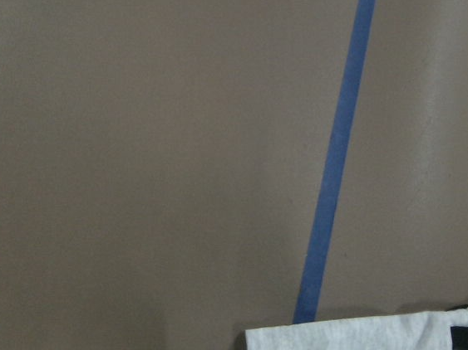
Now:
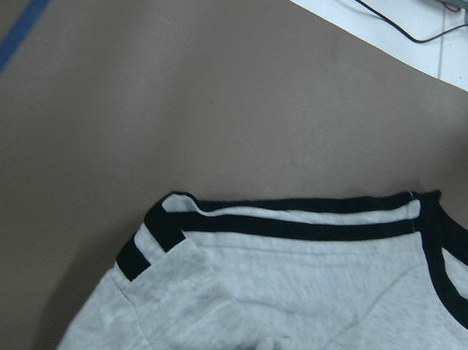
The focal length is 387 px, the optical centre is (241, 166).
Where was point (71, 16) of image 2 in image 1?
[382, 99]
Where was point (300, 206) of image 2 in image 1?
out of view
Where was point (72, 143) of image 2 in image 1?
[421, 251]
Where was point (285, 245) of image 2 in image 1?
out of view
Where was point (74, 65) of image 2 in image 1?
[400, 158]
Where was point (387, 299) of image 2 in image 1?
out of view
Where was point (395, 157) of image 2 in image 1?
out of view
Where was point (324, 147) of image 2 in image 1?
out of view
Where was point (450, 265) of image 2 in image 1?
out of view
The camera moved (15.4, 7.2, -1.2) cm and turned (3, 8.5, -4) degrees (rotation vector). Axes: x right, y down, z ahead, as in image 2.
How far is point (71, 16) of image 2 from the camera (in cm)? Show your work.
In image 1: (382, 99)
Lens distortion: small
Corrected for the turn = (382, 99) rotated by (-3, -8.5, 4) degrees = (323, 130)
Parallax in x = 323 - 71 = 252 px
Pixels from centre = 323 - 241 = 82 px
Depth = (focal length * move right - pixels from centre * move ahead) / parallax = (387 * 15.4 - 82 * (-1.2)) / 252 = (5959.8 - (-98.4)) / 252 = 6058.2 / 252 = 24.0 cm
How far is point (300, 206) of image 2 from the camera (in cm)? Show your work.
In image 1: out of view, so can't triangulate
Depth by eye ~ 25.8 cm
